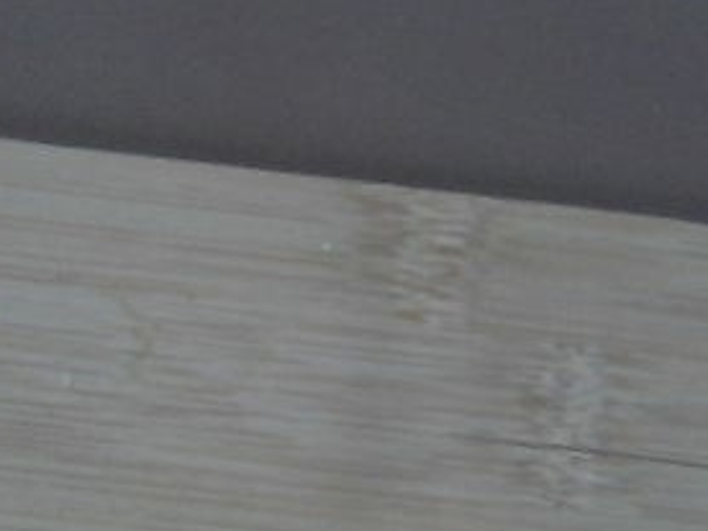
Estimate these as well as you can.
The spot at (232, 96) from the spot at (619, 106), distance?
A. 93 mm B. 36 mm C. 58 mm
C.

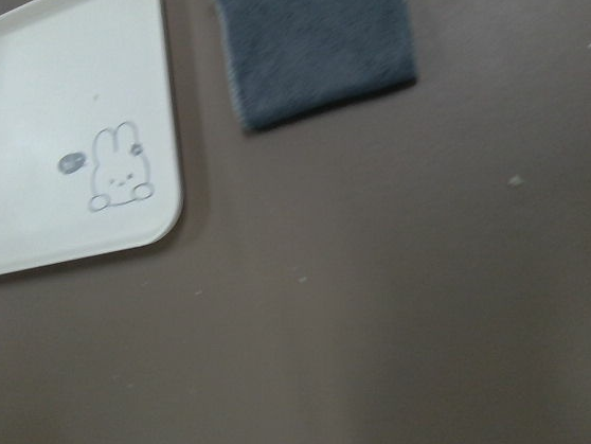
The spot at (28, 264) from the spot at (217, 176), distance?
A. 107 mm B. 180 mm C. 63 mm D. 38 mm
B.

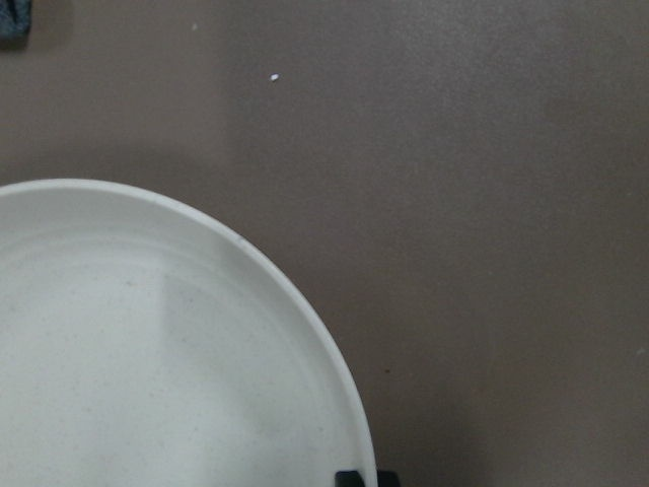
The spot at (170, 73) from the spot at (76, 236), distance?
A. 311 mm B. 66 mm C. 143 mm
B.

